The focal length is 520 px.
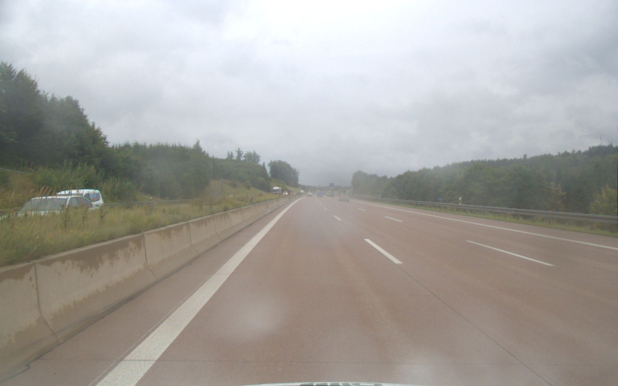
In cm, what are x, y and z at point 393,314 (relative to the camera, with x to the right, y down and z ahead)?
(101, 152, 662)

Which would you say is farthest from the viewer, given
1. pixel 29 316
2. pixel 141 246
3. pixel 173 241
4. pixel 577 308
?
pixel 173 241

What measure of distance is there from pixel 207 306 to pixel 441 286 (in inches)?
155

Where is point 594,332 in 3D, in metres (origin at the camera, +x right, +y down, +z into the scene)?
(3.22, 1.55, 5.95)

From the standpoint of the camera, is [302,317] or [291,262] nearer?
[302,317]

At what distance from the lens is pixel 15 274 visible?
4.68m

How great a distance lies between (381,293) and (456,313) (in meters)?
1.53

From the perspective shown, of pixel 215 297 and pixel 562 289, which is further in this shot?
pixel 562 289

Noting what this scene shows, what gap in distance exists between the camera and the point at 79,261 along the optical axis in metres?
5.99

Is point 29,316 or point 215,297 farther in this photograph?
point 215,297

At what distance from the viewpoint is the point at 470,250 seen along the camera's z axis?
14349mm

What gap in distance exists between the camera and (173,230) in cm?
1033

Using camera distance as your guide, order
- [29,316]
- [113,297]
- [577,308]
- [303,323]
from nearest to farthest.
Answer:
[29,316], [303,323], [113,297], [577,308]

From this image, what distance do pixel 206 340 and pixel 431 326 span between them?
8.47 ft

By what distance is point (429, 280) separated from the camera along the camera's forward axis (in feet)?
30.4

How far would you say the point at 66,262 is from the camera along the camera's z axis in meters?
5.70

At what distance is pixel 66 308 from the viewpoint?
5439mm

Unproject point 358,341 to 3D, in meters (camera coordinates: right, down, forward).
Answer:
(0.46, 1.51, 5.42)

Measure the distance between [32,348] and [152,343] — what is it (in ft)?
3.49

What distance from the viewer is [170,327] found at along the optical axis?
588 cm

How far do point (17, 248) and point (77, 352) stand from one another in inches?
45.0

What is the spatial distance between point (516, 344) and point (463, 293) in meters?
2.77

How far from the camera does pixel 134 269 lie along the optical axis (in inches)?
309
